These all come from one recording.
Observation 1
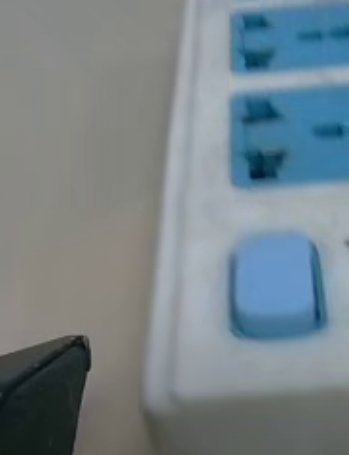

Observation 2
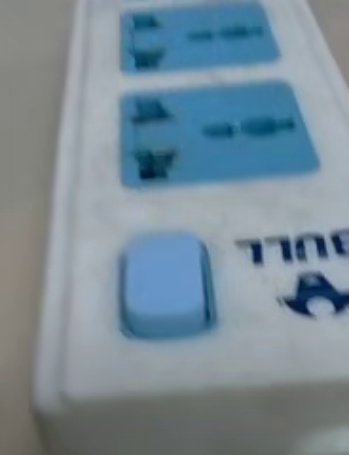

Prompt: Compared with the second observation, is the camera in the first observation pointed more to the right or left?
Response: left

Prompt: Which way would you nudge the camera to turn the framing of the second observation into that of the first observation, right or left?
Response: left

